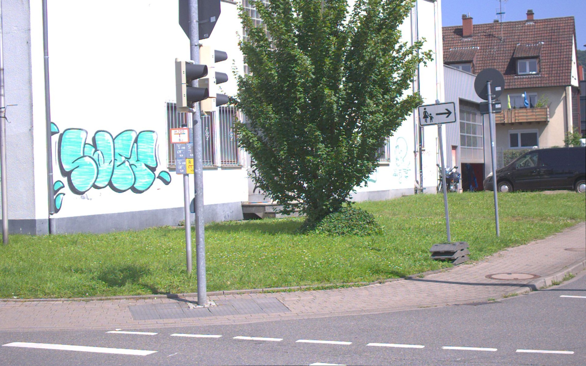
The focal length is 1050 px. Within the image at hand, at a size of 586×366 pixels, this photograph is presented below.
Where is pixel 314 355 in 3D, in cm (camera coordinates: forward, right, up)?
(958, 22, -160)

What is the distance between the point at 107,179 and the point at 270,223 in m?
3.69

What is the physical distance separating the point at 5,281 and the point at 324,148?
22.4 feet

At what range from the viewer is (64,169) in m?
21.3

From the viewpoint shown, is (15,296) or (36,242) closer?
(15,296)

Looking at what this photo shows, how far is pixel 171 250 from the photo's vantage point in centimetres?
1682

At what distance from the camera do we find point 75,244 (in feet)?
60.1

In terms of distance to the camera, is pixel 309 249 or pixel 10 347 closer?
pixel 10 347

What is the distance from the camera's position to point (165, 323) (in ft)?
38.1

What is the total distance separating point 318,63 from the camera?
19.5m

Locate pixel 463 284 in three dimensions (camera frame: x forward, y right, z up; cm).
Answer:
(1398, 230, -140)

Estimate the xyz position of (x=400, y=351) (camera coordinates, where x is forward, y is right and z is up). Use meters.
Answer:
(9.76, 1.02, -1.59)

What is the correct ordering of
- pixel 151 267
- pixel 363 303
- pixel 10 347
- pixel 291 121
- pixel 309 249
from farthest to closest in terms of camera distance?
1. pixel 291 121
2. pixel 309 249
3. pixel 151 267
4. pixel 363 303
5. pixel 10 347

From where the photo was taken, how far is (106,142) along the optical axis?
73.3ft

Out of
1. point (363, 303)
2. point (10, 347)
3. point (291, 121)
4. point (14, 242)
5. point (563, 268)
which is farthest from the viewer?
point (291, 121)

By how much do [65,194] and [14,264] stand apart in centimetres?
590

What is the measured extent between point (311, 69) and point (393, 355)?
9.42 m

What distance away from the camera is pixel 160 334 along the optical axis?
1083 cm

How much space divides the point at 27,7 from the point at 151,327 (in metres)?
11.2

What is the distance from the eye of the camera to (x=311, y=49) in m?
19.4

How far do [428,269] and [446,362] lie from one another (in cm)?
555

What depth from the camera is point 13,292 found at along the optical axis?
43.8ft
